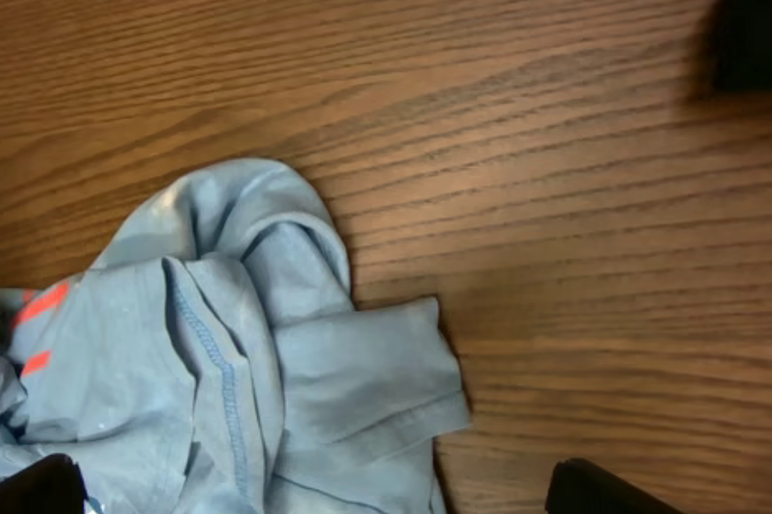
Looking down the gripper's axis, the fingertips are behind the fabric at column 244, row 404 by 4.7 in.
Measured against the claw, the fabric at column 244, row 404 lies left.
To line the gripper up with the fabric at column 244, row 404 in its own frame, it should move 1.2 in to the left and 2.8 in down.
